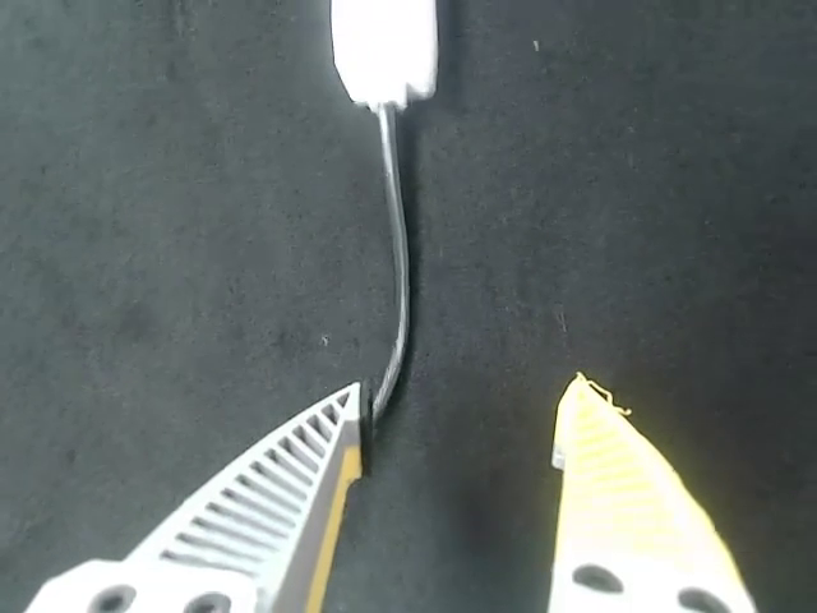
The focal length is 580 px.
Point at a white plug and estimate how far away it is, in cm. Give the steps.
Location: (384, 38)
Opposite edges: (335, 55), (437, 55)
Size in the image = 437 - 335 = 102 px
Physical size ≈ 3.0 cm
Depth = focal length * physical size / size in the image = 580 * 3.0 / 102 = 17.1 cm
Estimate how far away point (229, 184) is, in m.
0.19
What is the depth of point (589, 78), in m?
0.17
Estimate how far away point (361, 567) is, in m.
0.15
